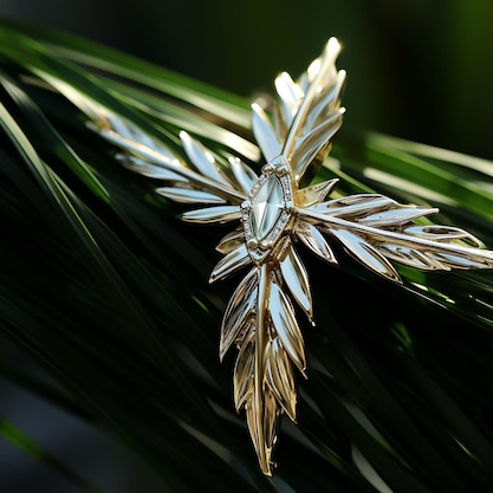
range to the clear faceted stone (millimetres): 188
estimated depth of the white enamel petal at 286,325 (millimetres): 182
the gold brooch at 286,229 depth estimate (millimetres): 184
